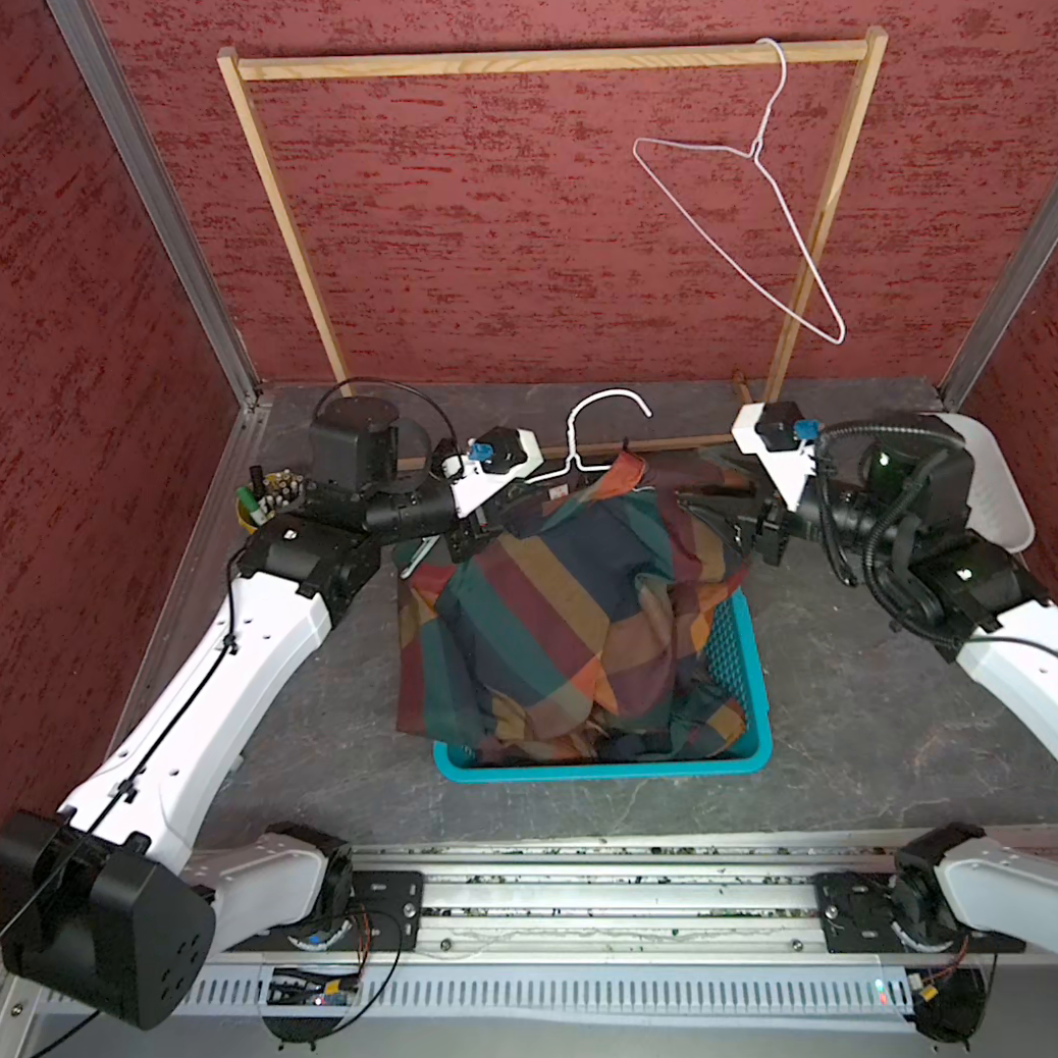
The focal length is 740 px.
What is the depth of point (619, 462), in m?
0.698
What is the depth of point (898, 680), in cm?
92.6
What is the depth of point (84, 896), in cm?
43.0
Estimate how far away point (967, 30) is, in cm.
83.1
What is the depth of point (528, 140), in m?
0.924
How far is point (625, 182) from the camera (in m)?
0.971
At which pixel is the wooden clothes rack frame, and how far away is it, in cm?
(867, 44), 69.1 cm
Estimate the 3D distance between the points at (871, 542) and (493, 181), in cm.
67.5
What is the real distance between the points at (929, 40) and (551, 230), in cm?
49.9
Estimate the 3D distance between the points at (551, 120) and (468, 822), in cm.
82.7
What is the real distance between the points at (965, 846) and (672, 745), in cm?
27.2
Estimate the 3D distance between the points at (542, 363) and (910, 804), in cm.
80.3
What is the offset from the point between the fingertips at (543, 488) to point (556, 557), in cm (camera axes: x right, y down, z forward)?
1.1, 7.0, 2.5
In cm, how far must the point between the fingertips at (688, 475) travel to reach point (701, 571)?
10.1
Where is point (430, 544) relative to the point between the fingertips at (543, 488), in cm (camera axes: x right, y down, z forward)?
-10.9, 5.4, -0.4
